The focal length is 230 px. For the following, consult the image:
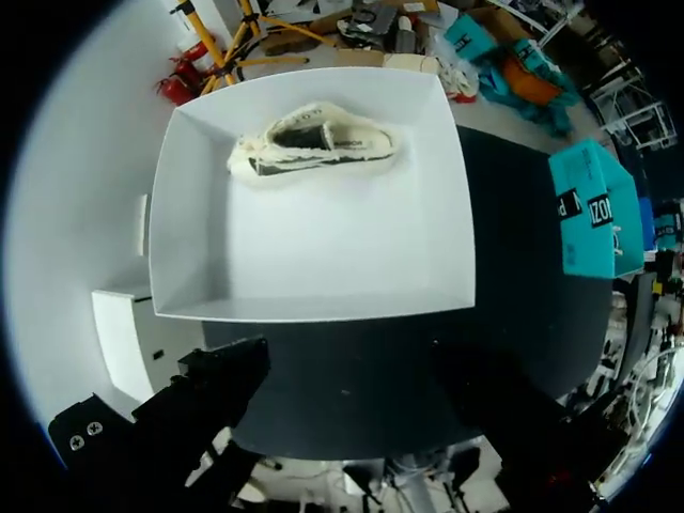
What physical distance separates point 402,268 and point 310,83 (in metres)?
0.295

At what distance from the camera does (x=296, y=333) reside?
34.5cm

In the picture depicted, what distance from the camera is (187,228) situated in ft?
0.846

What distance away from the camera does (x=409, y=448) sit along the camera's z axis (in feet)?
1.156

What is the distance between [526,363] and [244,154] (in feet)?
2.221

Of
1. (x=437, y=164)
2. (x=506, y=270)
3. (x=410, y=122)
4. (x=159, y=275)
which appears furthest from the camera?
(x=506, y=270)

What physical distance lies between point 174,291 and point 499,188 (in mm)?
563

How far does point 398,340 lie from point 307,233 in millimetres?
222

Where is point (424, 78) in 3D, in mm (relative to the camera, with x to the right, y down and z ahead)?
(96, -233, 203)

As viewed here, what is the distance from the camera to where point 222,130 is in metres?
0.273

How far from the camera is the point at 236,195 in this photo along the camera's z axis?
332 millimetres

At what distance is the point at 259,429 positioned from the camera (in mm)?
349

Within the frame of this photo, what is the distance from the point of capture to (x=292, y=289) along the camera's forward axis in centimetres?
33.6

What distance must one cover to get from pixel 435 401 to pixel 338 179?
1.426 ft

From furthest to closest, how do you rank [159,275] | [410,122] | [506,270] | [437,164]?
[506,270] → [410,122] → [437,164] → [159,275]

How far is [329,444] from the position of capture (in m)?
0.351

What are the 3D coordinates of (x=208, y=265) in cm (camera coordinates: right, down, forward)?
(-23.0, 0.4, 32.2)

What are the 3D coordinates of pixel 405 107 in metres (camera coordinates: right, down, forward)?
(0.085, -0.232, 0.272)

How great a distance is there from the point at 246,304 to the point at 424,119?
0.374 meters

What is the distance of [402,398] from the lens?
0.349 m

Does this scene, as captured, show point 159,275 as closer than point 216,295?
Yes

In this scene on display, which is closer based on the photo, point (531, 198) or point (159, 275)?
point (159, 275)

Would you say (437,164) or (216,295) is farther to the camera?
(216,295)
